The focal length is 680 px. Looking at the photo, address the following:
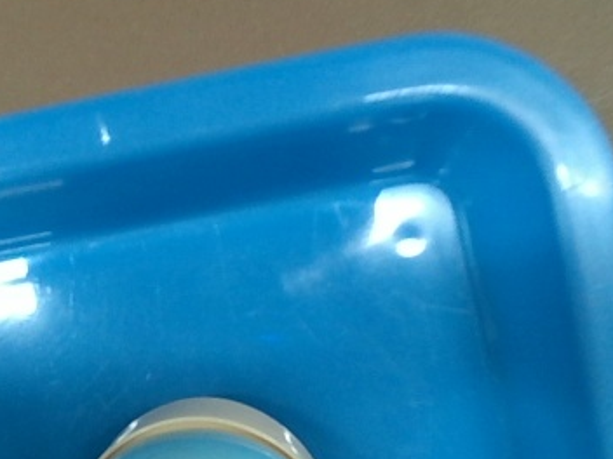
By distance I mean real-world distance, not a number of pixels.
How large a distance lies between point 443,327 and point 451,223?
2.5 centimetres

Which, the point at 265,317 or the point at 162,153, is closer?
the point at 162,153

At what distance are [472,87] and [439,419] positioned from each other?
0.248 feet

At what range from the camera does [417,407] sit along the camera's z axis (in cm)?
15.8

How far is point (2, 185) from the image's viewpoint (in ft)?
0.43

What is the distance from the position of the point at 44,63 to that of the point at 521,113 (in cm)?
11.3

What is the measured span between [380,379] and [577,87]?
8.4 cm

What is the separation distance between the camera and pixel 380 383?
0.16m

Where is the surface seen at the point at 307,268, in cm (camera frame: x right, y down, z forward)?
(0.0, 1.0, 16.1)

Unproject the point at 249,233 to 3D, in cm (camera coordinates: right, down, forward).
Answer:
(-1.4, 0.1, 16.2)

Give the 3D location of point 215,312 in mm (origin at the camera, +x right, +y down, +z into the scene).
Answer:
(-22, 20, 160)

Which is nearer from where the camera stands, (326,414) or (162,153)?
(162,153)

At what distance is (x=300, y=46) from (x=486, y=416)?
0.326 feet

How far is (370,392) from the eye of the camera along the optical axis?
159mm

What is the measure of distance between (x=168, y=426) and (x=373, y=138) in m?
0.07

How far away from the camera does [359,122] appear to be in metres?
0.14

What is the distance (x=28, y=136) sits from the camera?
12.9 cm

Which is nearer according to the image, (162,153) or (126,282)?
(162,153)

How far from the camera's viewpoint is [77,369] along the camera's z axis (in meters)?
0.16

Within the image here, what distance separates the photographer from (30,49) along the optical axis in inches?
6.61

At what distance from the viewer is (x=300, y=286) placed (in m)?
0.16
